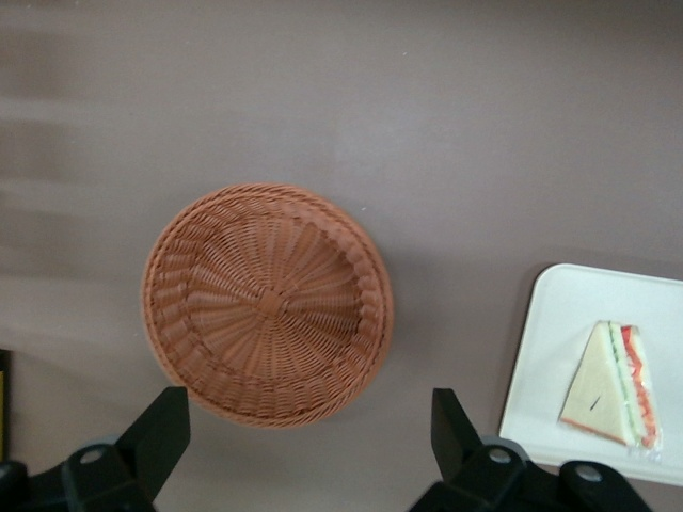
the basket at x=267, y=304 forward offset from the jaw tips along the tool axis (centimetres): 34.8
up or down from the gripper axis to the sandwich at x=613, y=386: down
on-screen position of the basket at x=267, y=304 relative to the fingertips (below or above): above
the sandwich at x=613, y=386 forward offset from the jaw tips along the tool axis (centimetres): 27.7
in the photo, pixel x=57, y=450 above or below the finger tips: below
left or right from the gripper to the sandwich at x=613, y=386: right
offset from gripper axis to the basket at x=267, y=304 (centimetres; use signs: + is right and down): (-8.2, 5.9)
